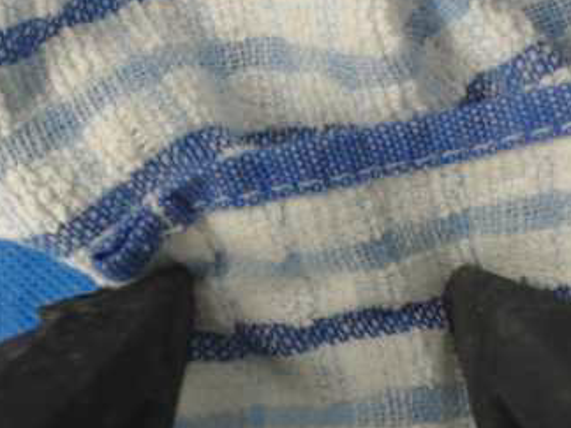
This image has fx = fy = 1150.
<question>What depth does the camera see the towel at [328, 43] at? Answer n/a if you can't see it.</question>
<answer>153mm</answer>
